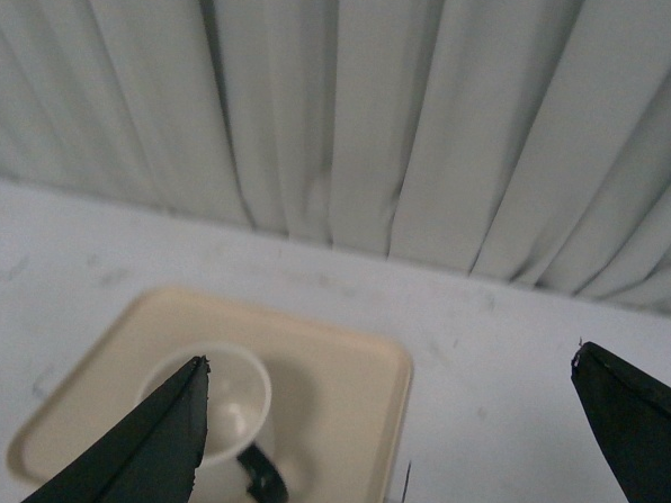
1. Which is the more distant of the mug at pixel [227, 418] and the spot at pixel [0, 305]?
The spot at pixel [0, 305] is more distant.
2. Which is the more distant of the spot at pixel [339, 113] and the spot at pixel [86, 302]?
The spot at pixel [86, 302] is more distant.
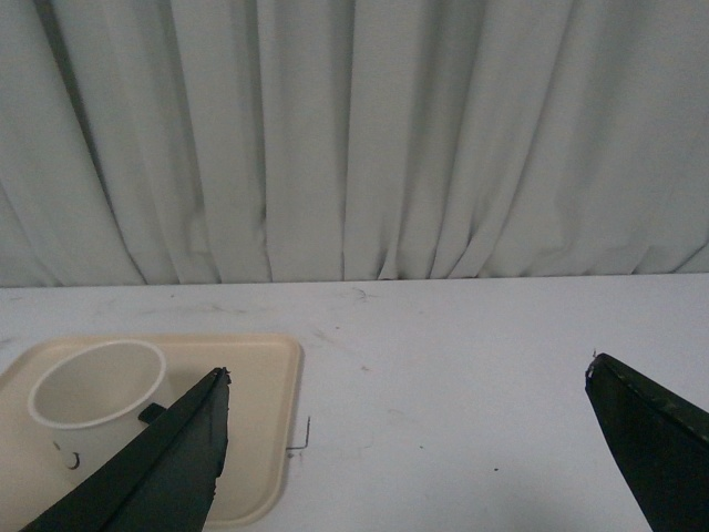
3. Which is the more distant of the spot at pixel [533, 198] and the spot at pixel [293, 27]?
The spot at pixel [533, 198] is more distant.
